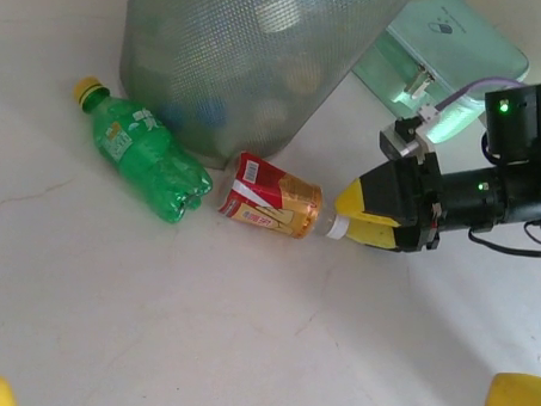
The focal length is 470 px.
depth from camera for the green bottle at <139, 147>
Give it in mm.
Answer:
411 millimetres
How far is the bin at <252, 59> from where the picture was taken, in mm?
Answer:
374 millimetres
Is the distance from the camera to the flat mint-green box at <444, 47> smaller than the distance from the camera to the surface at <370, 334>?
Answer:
no
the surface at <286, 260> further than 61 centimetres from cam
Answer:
no
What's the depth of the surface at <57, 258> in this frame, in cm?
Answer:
38.2 centimetres
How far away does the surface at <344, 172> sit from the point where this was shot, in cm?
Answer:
57.9 centimetres
